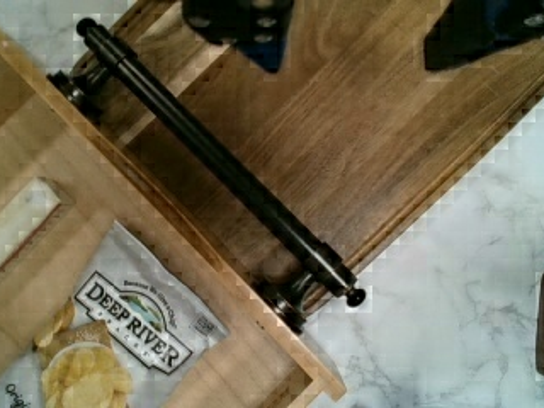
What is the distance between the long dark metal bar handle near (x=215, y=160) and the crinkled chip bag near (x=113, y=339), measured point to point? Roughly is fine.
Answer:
16cm
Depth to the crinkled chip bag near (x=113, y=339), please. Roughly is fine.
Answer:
40cm
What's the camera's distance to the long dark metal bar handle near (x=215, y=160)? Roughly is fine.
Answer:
39cm
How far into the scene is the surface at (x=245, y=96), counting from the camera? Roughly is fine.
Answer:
46cm
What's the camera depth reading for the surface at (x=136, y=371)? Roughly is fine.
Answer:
40cm
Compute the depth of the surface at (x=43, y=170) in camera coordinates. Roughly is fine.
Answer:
45cm
